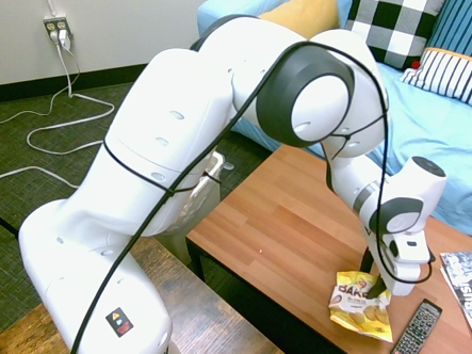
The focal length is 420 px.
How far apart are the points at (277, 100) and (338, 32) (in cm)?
17.4
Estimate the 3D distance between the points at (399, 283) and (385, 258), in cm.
6.9
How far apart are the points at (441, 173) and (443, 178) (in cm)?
1.5
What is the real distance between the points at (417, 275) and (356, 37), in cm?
50.2
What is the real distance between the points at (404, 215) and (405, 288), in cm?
17.1
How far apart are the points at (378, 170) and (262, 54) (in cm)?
43.3
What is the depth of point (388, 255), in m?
0.843
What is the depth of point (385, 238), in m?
0.818
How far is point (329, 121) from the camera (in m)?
0.401
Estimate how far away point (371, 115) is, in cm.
51.7
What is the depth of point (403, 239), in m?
0.795
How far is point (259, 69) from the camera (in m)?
0.413
